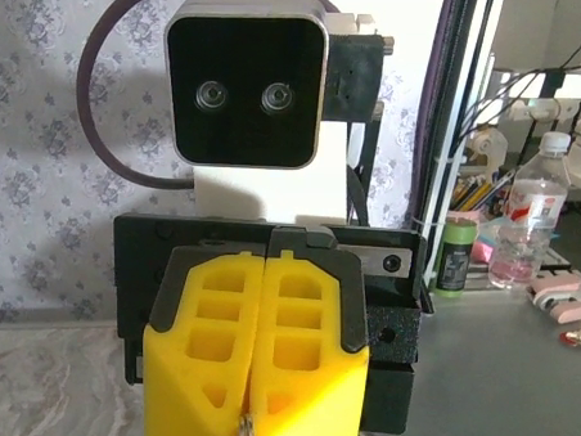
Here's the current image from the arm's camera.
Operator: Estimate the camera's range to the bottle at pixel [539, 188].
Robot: The distance from the camera to the bottle at pixel [539, 188] is 68.9 cm.
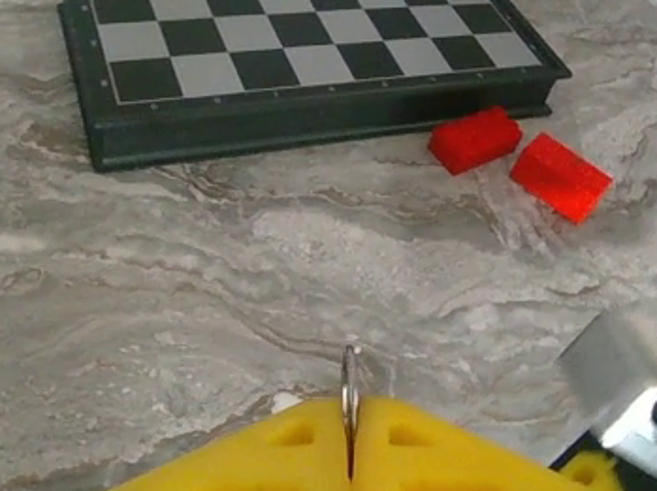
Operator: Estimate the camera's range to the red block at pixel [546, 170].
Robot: The distance from the camera to the red block at pixel [546, 170] is 51.0 cm.
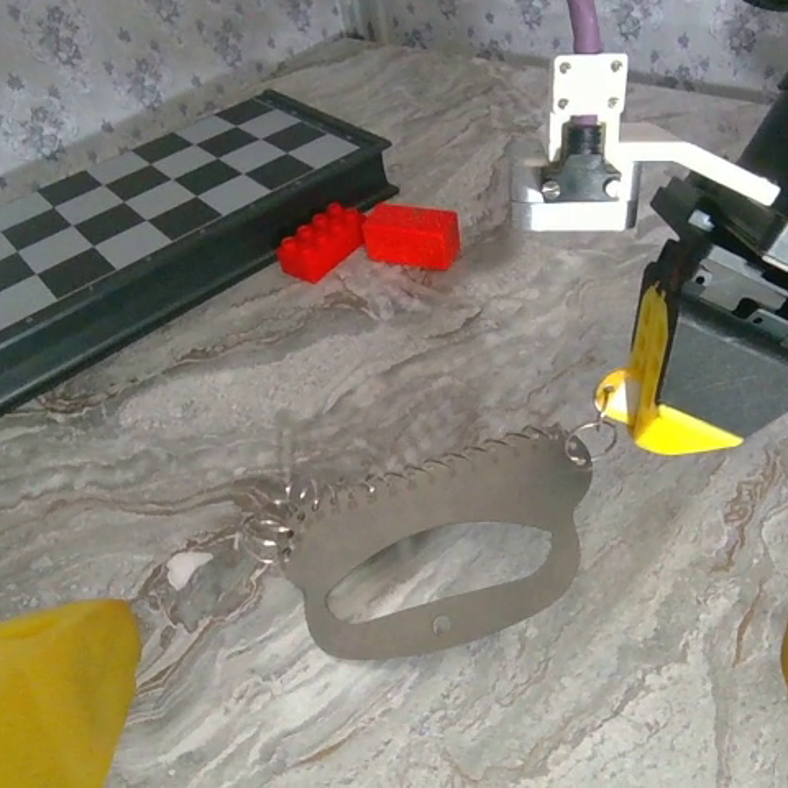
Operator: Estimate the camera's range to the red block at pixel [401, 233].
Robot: The distance from the camera to the red block at pixel [401, 233] is 43.2 cm.
